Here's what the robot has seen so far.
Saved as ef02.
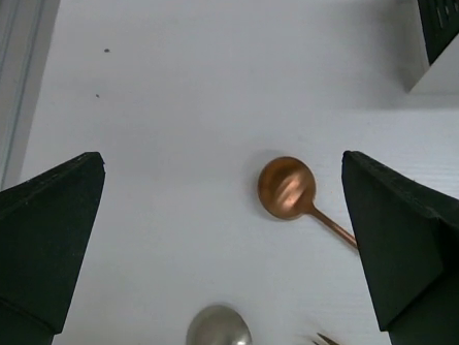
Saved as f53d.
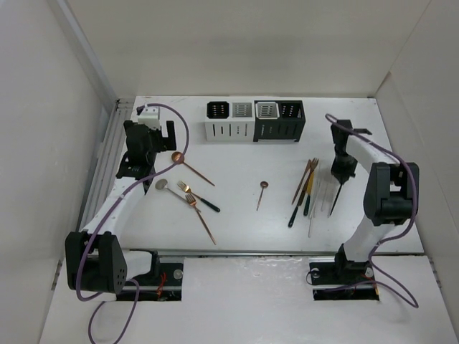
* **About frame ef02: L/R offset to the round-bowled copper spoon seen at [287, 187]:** Right 4.8 cm
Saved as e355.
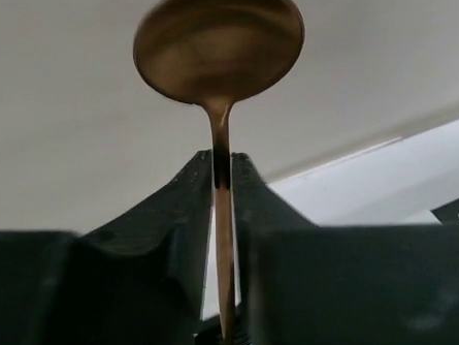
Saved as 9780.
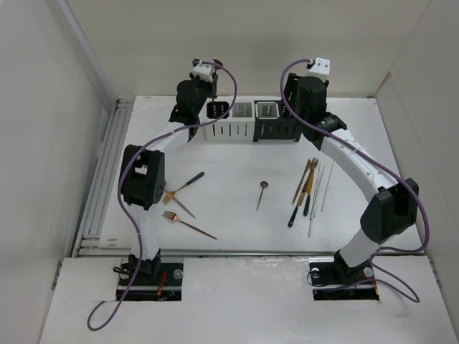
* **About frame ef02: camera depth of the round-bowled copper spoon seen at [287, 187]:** 32.2 cm
